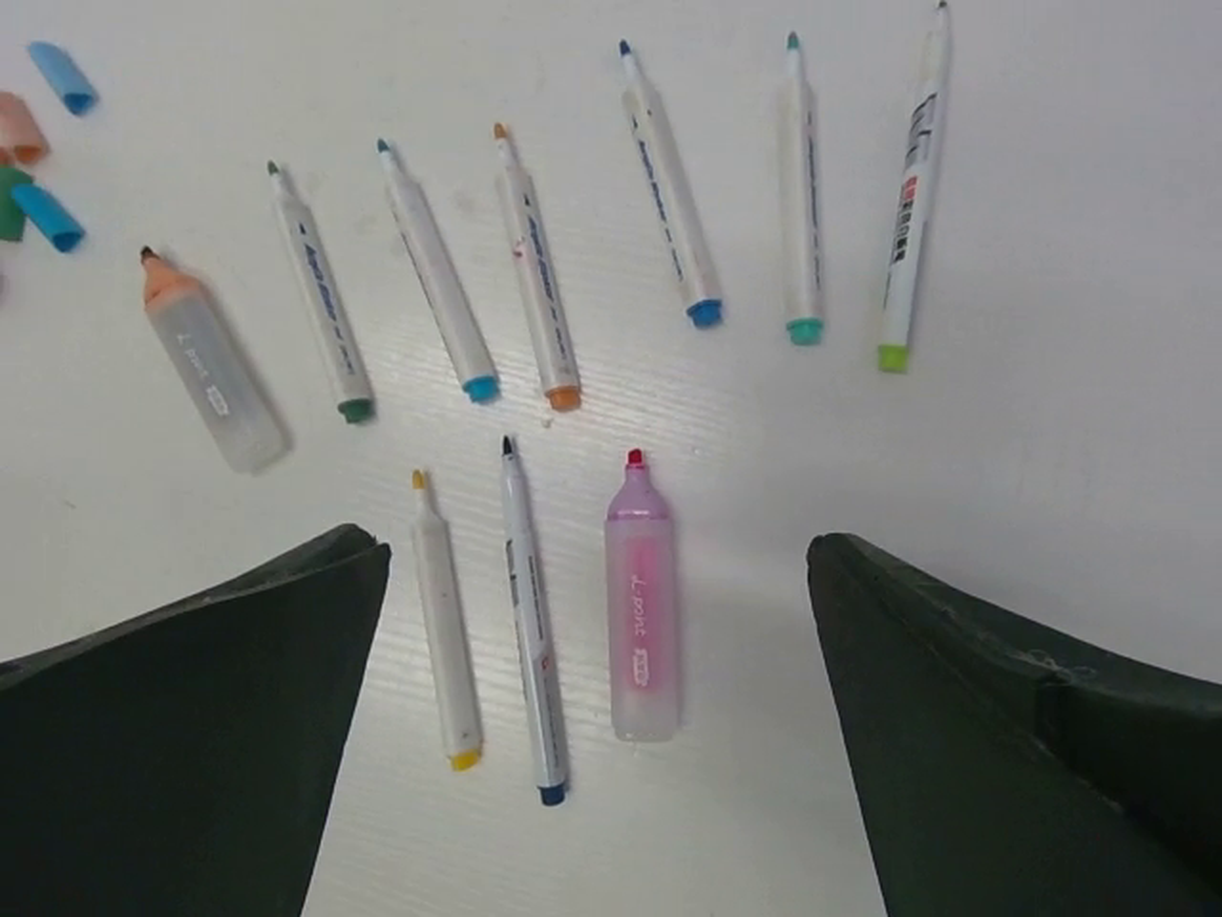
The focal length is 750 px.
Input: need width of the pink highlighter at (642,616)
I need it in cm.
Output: 2.5 cm.
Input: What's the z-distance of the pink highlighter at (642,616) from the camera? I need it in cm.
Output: 26.7 cm.
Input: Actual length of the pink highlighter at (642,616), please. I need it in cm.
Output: 10.5 cm.
